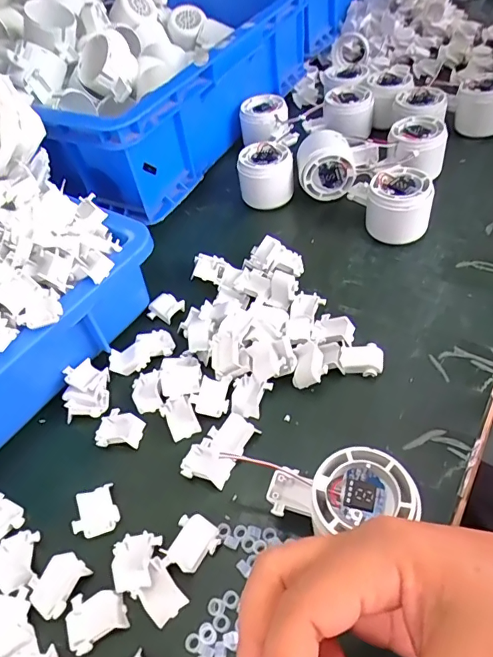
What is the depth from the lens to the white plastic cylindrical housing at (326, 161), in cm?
50.5
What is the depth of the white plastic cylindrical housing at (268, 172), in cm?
51.7
